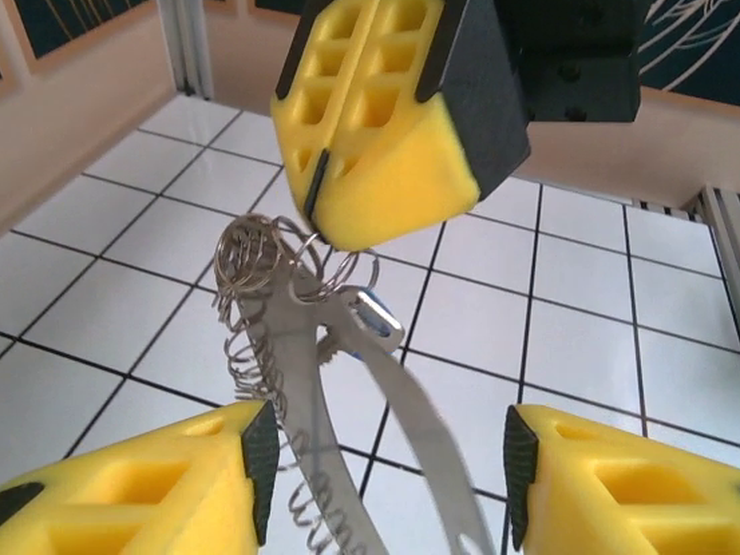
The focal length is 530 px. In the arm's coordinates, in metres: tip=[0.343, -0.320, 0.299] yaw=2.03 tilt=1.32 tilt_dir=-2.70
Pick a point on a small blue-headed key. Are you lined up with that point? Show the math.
Small blue-headed key: at (375, 312)
Spot straight below the gripper: below the image
Offset right in the image ≈ -0.002 m
Offset up in the image ≈ 0.049 m
Image right, in the arm's axes = (cos(yaw), sin(yaw)) = (cos(2.03), sin(2.03)) = (-0.443, 0.896)
Image up, in the arm's axes = (-sin(yaw), cos(yaw)) = (-0.896, -0.443)
Move = offset right · image right + offset up · image up = -0.002 · (-0.443, 0.896) + 0.049 · (-0.896, -0.443) = (-0.043, -0.023) m
New position = tip + move = (0.343, -0.320) + (-0.043, -0.023) = (0.300, -0.343) m
Length of the move = √((-0.043)² + (-0.023)²) = 0.049 m
Lined up (within 0.02 m)? 0.049 ≥ 0.02, so no
